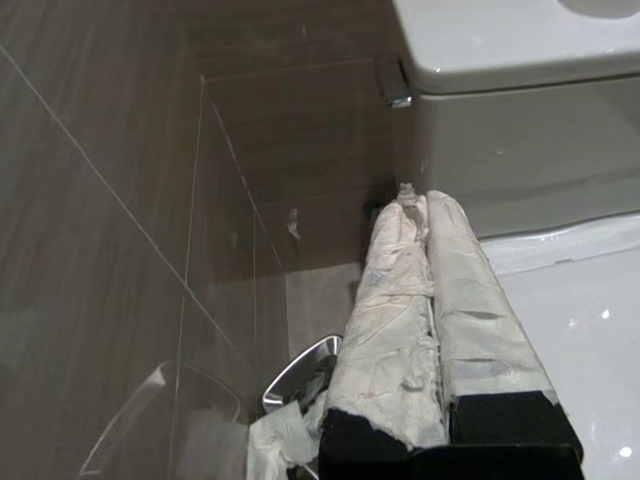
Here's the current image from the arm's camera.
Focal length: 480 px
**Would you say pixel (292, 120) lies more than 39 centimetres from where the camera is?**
Yes

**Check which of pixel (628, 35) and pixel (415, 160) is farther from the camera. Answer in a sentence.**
The more distant is pixel (415, 160).

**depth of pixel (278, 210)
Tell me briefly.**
Depth: 104.4 centimetres.

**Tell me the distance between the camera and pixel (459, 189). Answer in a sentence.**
It's 56.3 centimetres away.

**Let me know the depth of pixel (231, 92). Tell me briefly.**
Roughly 82.8 centimetres from the viewpoint.

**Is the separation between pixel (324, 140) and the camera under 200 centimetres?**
Yes

